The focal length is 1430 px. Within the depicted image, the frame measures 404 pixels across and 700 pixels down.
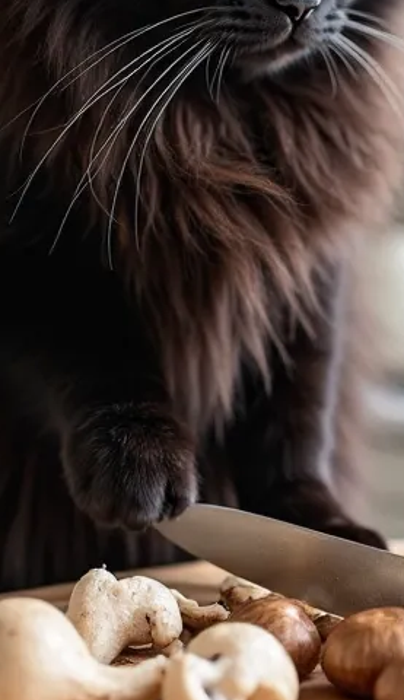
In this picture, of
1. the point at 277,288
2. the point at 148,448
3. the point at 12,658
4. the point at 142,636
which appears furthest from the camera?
the point at 277,288

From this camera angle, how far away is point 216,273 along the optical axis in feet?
3.49

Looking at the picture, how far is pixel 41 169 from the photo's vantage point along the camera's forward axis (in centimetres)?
101

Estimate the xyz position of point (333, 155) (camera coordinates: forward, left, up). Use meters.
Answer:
(1.13, -0.10, 0.16)

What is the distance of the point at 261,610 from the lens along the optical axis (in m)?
0.76

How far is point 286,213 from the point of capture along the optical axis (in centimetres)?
110

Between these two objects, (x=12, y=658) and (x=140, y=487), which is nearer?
(x=12, y=658)

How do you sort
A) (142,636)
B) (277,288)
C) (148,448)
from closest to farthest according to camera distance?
(142,636), (148,448), (277,288)

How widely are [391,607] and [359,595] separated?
6cm

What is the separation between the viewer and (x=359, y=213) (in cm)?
116

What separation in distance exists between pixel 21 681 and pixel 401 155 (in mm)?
712

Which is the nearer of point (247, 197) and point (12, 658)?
point (12, 658)

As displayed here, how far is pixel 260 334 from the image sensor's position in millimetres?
1103

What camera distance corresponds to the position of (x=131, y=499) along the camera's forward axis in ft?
2.95

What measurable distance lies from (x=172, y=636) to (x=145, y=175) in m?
0.37

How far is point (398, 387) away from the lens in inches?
97.8

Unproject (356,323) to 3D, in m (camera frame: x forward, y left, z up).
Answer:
(1.33, -0.14, 0.03)

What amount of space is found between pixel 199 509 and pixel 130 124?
11.2 inches

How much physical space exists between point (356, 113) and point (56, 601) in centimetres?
45

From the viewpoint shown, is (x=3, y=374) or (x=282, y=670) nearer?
(x=282, y=670)

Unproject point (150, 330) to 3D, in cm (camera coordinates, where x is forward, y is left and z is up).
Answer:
(104, 4, 1)

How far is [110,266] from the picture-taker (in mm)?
1011

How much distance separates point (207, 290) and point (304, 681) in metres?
0.38
